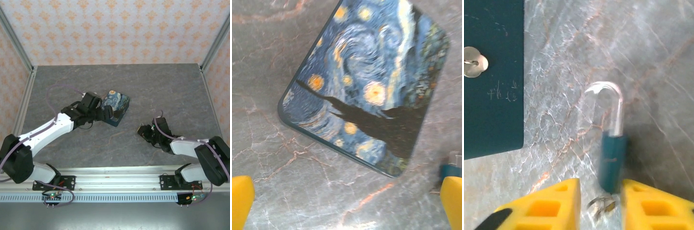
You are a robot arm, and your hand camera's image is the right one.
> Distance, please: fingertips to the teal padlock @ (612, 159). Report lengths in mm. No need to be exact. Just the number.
17
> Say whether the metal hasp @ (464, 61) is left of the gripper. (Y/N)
Y.
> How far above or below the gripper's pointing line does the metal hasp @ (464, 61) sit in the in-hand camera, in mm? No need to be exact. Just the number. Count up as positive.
47
